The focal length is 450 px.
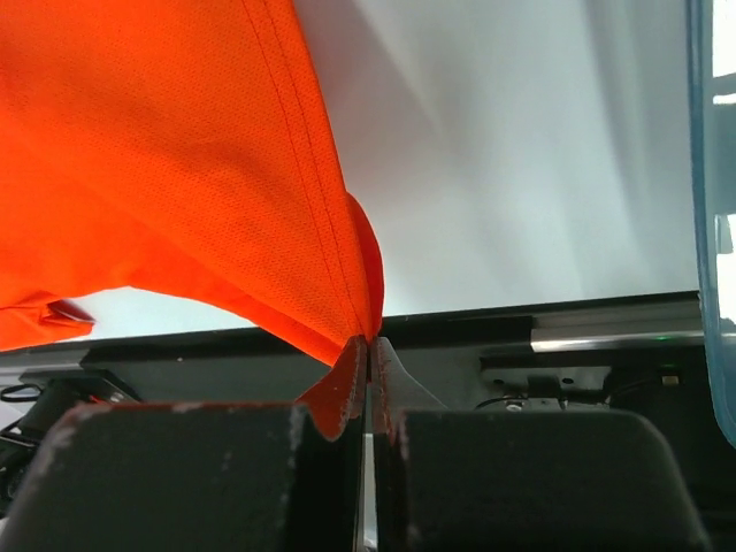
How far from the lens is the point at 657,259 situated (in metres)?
0.20

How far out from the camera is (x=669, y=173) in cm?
17.1

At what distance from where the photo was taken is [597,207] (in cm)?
19.2

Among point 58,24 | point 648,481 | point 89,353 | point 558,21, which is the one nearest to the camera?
point 648,481

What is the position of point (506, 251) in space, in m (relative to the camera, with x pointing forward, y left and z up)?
(0.227, -0.067, 0.014)

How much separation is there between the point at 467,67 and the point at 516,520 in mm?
161

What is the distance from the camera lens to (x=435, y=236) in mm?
232

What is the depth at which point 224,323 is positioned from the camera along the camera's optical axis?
352 millimetres

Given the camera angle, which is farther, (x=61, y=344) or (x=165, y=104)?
(x=61, y=344)

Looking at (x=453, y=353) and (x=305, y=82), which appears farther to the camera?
(x=453, y=353)

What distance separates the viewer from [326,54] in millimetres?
170

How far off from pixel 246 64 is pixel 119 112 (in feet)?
0.25

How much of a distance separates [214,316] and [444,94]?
0.25 metres

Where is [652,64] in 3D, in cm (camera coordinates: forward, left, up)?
(14.4, -9.0, 6.9)

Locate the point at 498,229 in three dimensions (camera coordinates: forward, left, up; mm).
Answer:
(217, -60, 24)

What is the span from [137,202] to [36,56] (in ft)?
0.24

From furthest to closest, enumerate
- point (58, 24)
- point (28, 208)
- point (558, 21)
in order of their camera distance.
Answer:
1. point (28, 208)
2. point (58, 24)
3. point (558, 21)

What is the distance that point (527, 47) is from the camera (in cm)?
15.0

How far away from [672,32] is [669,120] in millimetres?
31

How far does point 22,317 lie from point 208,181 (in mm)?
309

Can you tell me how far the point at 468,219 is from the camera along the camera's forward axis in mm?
216

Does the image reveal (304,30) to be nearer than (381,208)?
Yes

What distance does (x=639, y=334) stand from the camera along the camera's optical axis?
0.24m
